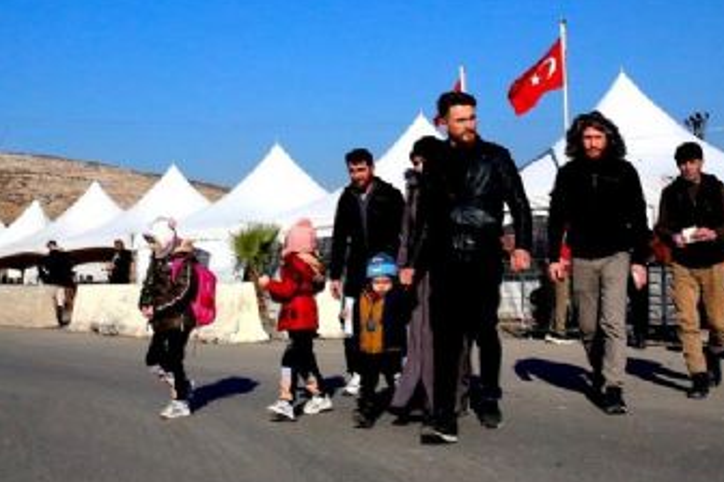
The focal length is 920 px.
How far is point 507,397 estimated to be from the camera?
22.9 feet

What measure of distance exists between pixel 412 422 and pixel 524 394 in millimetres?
1410

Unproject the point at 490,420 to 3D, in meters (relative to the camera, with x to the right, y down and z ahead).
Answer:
(0.77, 1.08, 5.56)

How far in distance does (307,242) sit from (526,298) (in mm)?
9946

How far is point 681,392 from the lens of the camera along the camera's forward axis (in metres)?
6.98

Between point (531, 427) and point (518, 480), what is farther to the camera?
point (531, 427)

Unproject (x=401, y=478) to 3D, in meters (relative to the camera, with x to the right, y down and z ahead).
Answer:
(0.18, 1.08, 4.20)

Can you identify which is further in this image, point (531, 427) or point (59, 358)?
point (59, 358)

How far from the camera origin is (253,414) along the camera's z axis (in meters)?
6.61

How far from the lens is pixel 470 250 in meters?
5.38

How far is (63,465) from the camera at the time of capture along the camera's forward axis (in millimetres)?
4873

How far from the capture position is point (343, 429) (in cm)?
576

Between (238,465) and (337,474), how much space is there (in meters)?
0.61

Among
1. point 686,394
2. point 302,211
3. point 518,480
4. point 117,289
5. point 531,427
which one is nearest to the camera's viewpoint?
point 518,480

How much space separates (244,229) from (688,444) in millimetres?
20063

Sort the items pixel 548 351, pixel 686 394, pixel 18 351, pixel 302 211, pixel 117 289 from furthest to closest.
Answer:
pixel 302 211, pixel 117 289, pixel 18 351, pixel 548 351, pixel 686 394

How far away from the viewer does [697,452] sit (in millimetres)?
4537

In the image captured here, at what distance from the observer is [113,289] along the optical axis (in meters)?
19.2

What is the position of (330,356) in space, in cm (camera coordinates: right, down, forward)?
(-39, 146, 1172)

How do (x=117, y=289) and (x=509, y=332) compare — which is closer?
(x=509, y=332)

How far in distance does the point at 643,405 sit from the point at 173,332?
3.33m

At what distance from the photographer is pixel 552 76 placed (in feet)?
65.4

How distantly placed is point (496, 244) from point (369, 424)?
55.4 inches
